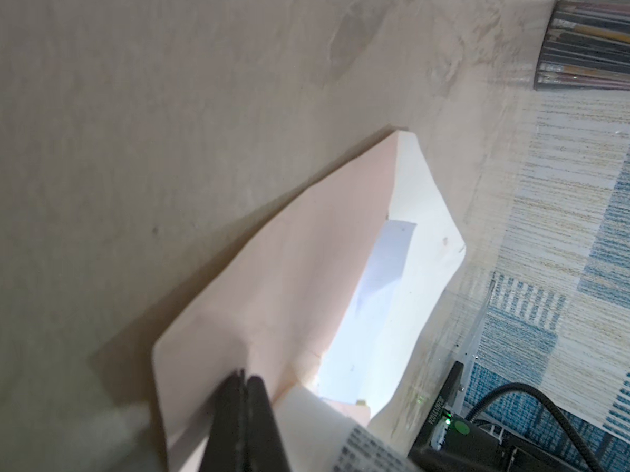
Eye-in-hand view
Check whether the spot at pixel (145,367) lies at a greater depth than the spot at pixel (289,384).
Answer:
no
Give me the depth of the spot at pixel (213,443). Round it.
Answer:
about 7cm
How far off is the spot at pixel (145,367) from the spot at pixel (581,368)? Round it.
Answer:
about 79cm
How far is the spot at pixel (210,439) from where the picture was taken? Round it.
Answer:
about 7cm
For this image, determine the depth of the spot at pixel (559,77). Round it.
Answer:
about 40cm
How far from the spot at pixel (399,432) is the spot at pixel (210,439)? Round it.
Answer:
about 30cm
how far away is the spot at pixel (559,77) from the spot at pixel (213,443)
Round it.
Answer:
about 46cm
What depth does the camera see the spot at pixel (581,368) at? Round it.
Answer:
about 70cm
